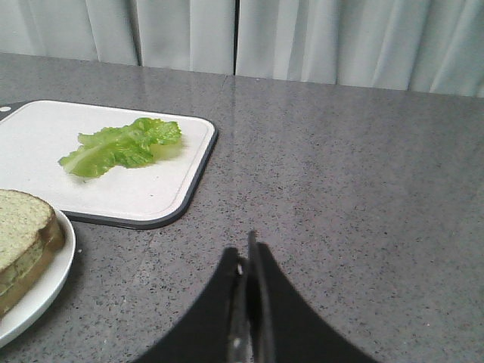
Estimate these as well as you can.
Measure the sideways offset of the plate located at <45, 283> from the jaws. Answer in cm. Left 16.7 cm.
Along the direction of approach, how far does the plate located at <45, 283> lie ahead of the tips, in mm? 163 mm.
